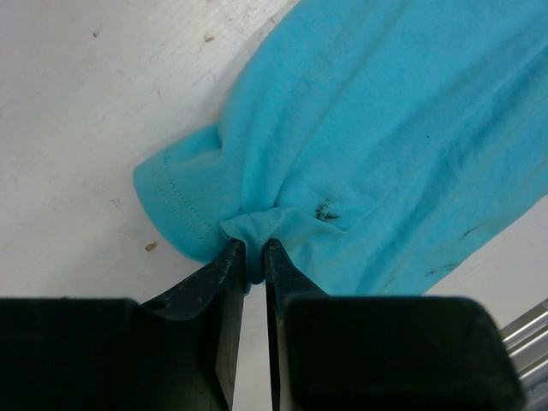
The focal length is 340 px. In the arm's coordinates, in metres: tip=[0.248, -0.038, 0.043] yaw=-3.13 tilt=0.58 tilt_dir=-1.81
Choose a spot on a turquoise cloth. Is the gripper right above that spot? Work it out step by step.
Turquoise cloth: at (378, 141)
Going straight down, the gripper lands at: (254, 243)
Error right in the picture ≈ 0.062 m
Error up in the picture ≈ 0.042 m
Picture right, in the arm's axes = (cos(yaw), sin(yaw)) = (cos(-3.13), sin(-3.13)) = (-1.000, -0.012)
Picture up, in the arm's axes = (-sin(yaw), cos(yaw)) = (0.012, -1.000)
Move = error right * picture right + error up * picture up = 0.062 * (-1.000, -0.012) + 0.042 * (0.012, -1.000) = (-0.061, -0.043) m
New position = tip + move = (0.248, -0.038) + (-0.061, -0.043) = (0.187, -0.081) m
Length of the move = sqrt((-0.061)^2 + (-0.043)^2) = 0.075 m
Lined up (within 0.02 m)? 0.075 >= 0.02, so no
